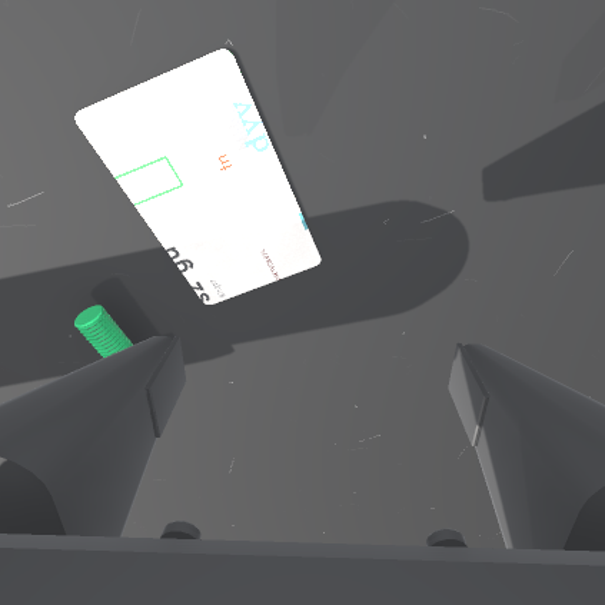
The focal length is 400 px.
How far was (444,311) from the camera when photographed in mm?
193

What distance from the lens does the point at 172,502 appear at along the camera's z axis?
0.902ft

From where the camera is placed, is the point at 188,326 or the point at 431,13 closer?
the point at 431,13

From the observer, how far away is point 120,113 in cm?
12.3

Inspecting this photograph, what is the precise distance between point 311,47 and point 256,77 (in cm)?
1.9

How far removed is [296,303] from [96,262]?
0.082 meters

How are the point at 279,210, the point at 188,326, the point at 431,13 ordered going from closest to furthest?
1. the point at 431,13
2. the point at 279,210
3. the point at 188,326

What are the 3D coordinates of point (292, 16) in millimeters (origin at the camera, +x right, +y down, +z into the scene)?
(-3, -85, 110)

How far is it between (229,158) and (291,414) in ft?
0.485

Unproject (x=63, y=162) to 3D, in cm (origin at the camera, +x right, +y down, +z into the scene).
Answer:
(-7.9, -4.7, 13.2)

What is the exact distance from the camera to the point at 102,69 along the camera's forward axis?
0.115 meters

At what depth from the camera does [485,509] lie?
13.27 inches

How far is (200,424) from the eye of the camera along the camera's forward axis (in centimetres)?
22.7

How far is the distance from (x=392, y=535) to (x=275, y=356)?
0.236 metres

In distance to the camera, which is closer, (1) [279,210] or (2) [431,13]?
(2) [431,13]

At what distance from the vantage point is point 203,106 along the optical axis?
0.123m

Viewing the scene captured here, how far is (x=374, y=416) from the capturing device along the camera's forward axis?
0.789 ft
